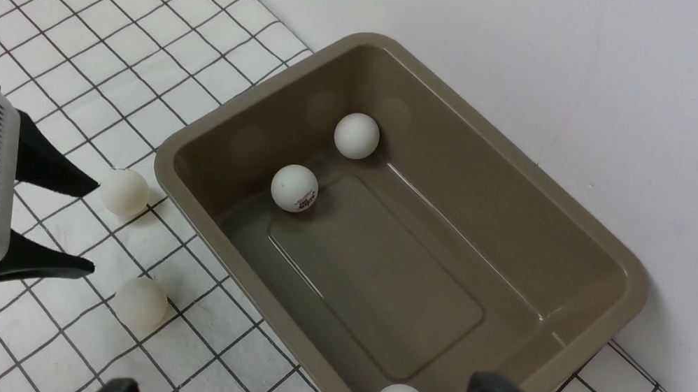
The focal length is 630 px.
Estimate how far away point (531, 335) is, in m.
0.51
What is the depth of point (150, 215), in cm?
55.5
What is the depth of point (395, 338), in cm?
50.5
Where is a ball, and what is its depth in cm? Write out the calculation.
Position in the image: (356, 137)
Endpoints: (340, 152), (373, 119)
Size in the image = sqrt((373 - 340)^2 + (152 - 119)^2) = 47 px
True size ≈ 4.0 cm
Depth = focal length * true size / size in the image = 630 * 4.0 / 47 = 53.6 cm
